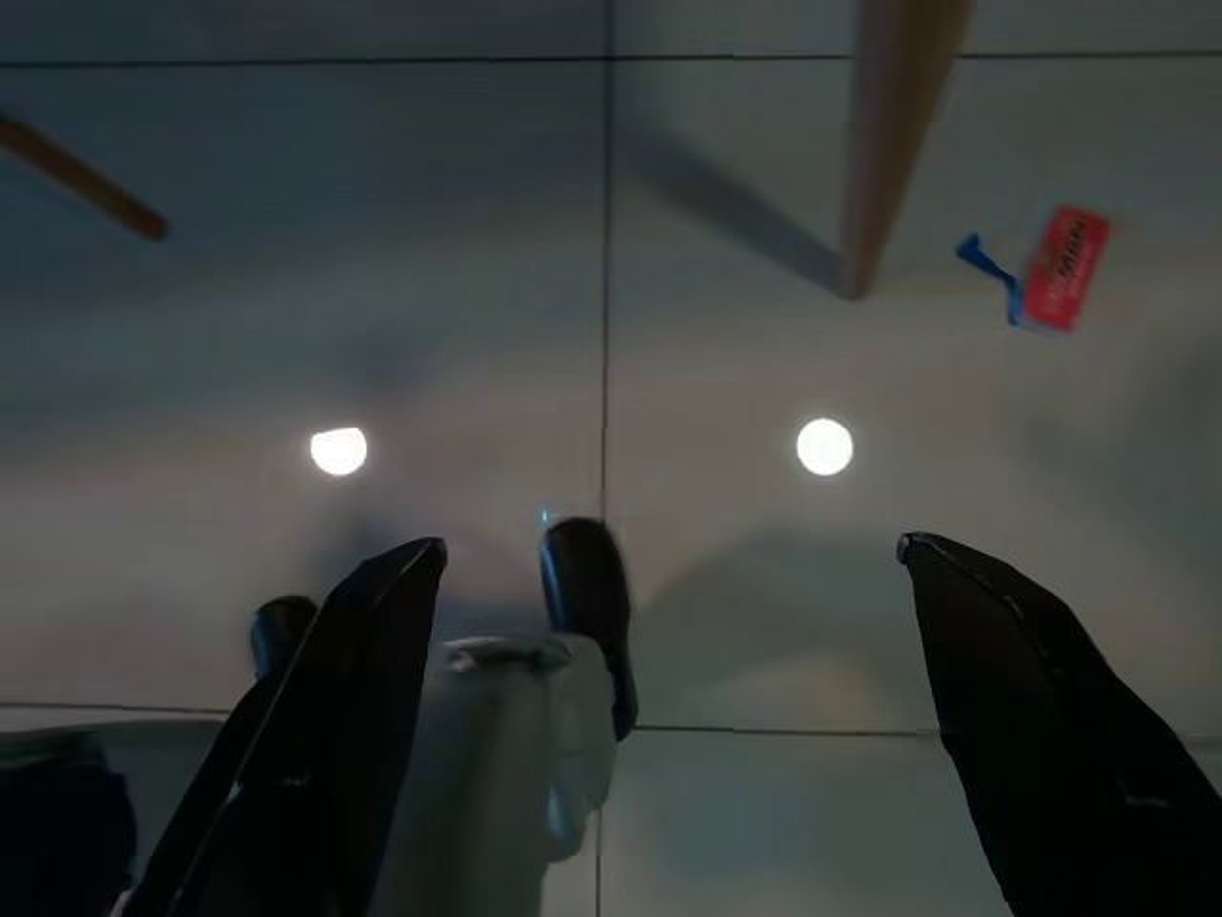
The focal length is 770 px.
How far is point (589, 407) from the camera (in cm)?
67.1
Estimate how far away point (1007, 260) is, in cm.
63.8
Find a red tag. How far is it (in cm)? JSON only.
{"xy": [1058, 276], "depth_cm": 63.6}
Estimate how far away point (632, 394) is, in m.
0.667
